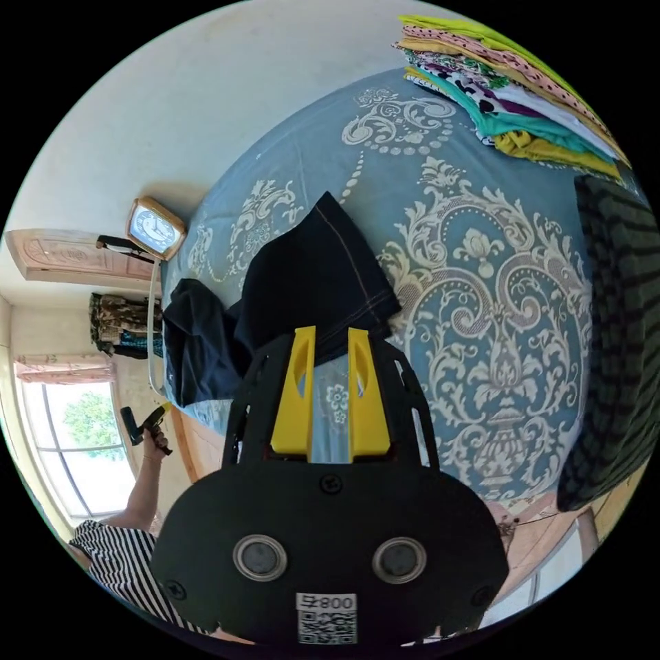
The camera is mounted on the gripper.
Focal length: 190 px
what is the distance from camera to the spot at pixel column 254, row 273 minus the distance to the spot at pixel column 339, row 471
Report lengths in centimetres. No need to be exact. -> ~26 centimeters.
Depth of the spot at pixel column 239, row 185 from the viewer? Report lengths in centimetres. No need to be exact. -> ~48 centimeters.
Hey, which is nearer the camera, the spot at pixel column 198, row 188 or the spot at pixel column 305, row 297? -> The spot at pixel column 305, row 297.
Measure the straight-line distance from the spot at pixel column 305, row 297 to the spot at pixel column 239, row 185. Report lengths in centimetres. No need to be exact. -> ~54 centimeters.
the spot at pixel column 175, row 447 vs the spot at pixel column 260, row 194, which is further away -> The spot at pixel column 175, row 447.
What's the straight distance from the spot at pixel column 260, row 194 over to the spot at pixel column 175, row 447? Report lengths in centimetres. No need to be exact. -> ~388 centimeters.
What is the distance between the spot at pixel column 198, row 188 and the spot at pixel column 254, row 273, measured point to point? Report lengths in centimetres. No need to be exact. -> ~82 centimeters.
